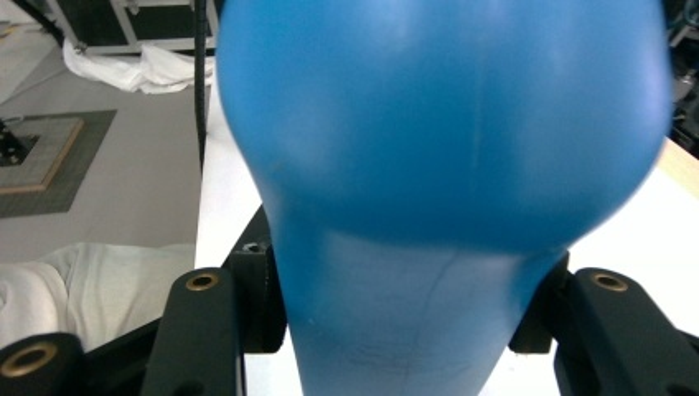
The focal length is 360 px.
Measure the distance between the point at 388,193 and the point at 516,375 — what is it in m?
0.266

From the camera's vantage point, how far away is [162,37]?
1.644 m

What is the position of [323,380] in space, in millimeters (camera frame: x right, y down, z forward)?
(-6, 45, 88)

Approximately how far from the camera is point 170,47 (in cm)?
167.7

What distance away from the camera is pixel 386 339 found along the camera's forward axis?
67 millimetres

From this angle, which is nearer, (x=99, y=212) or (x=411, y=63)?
(x=411, y=63)

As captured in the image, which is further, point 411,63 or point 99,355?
point 99,355

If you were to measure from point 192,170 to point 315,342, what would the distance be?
4.439 feet

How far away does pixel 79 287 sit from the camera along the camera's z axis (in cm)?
40.8

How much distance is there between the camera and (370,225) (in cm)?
4.5

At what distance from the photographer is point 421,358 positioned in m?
0.072

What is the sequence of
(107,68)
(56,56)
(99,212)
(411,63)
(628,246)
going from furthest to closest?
(56,56) → (107,68) → (99,212) → (628,246) → (411,63)

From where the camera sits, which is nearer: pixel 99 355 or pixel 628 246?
pixel 99 355

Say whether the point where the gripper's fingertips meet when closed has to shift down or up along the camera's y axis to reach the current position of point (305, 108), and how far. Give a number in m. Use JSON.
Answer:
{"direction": "up", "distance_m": 0.017}

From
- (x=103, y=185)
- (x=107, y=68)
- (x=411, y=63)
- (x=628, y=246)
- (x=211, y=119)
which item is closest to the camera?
(x=411, y=63)

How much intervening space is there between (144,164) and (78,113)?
20.17 inches

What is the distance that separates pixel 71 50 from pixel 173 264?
169.3 centimetres

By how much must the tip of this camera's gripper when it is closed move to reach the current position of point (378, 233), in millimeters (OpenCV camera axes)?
(-5, -2, -66)

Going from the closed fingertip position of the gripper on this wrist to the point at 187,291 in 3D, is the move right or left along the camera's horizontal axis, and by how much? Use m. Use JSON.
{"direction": "left", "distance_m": 0.040}

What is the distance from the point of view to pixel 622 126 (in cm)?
4.2

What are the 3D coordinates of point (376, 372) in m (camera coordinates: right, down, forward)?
(0.006, 0.038, 0.078)

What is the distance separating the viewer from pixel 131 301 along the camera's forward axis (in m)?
0.416

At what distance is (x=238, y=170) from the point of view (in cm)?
38.8

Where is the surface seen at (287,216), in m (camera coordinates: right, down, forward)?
(-0.009, 0.003, 0.051)

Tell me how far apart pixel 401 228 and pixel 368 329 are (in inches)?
1.14

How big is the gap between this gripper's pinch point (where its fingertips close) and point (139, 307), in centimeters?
41.4
